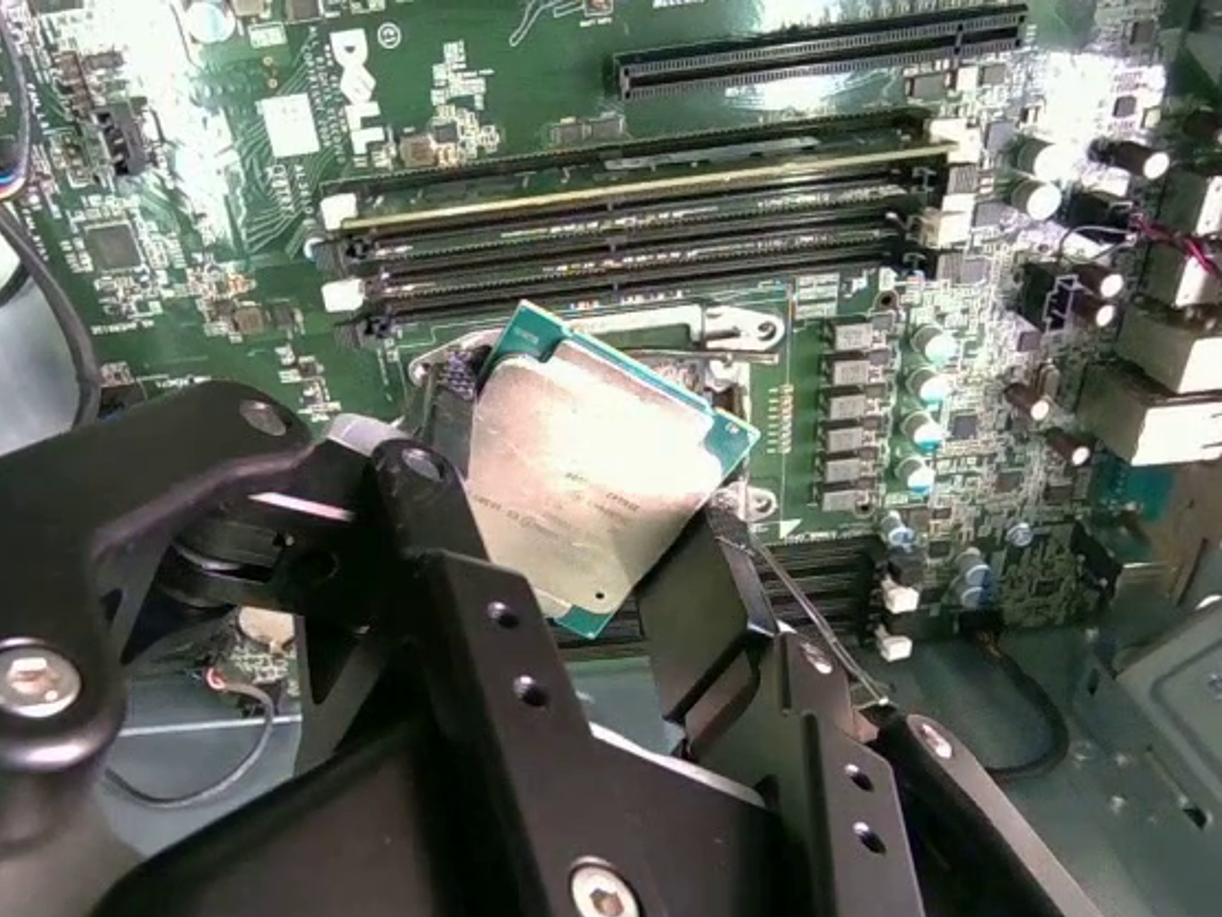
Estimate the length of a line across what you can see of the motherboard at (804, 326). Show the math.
True size ≈ 28.8 cm
Edges: (91, 326), (1203, 326)
Size in pixels = 1203 − 91 = 1112 px
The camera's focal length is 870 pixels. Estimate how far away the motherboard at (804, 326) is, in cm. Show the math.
Depth = focal length × true size ÷ size in pixels = 870 × 28.8 ÷ 1112 = 22.5 cm
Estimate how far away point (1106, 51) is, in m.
0.200
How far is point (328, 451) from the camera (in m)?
0.119
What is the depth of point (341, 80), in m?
0.204
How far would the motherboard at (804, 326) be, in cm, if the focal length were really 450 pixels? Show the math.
Depth = focal length × true size ÷ size in pixels = 450 × 28.8 ÷ 1112 = 11.7 cm
